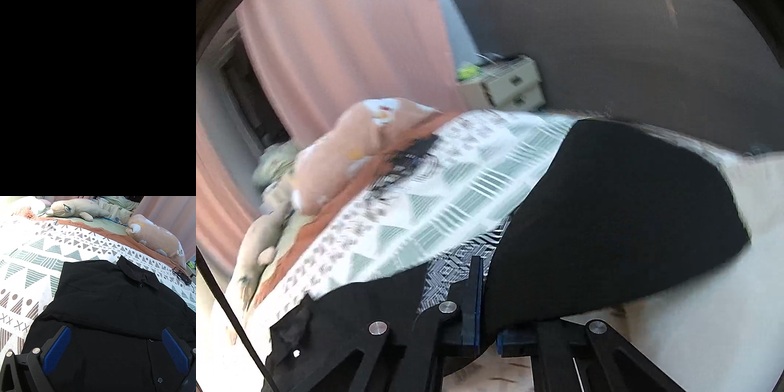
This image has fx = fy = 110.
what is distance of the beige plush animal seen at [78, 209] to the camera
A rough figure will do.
about 0.71 m

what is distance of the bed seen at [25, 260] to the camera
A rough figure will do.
about 0.28 m

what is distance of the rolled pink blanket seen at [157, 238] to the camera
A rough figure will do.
about 0.69 m

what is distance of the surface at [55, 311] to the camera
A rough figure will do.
about 0.19 m

